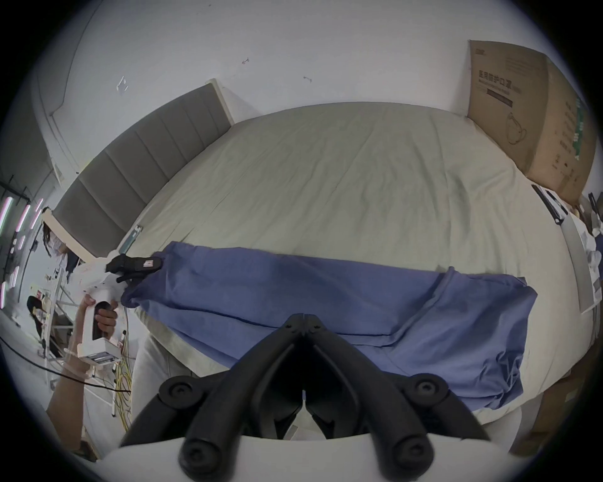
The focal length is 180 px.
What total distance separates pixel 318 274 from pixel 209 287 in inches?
6.77

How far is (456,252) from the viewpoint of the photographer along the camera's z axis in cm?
20.0

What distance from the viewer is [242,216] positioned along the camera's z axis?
35.0cm

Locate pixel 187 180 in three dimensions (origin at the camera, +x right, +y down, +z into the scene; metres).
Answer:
(-0.441, -0.236, 0.580)

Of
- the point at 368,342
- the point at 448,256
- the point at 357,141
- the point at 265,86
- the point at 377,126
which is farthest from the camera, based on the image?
the point at 265,86

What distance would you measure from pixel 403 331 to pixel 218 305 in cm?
24.2

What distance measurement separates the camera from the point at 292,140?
1.738ft

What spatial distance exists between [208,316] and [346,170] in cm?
37.7

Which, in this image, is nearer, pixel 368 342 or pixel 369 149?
pixel 368 342

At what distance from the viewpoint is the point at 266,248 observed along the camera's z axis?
287 millimetres

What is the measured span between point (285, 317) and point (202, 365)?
148 mm

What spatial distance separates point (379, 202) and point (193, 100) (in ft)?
3.643

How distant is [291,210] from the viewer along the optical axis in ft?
1.069

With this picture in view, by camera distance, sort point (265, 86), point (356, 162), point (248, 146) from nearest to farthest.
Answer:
point (356, 162)
point (248, 146)
point (265, 86)

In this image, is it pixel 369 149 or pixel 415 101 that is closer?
pixel 369 149

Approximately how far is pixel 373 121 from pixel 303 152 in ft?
1.065

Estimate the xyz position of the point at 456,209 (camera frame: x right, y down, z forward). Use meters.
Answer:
(0.277, -0.056, 0.237)

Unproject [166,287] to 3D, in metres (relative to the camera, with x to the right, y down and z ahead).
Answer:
(-0.244, 0.084, 0.257)

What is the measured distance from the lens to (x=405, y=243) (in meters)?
0.233

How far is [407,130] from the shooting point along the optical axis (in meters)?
0.441

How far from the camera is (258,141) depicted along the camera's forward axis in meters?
0.609

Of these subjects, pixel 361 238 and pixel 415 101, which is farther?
pixel 415 101

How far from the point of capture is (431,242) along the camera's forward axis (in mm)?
221
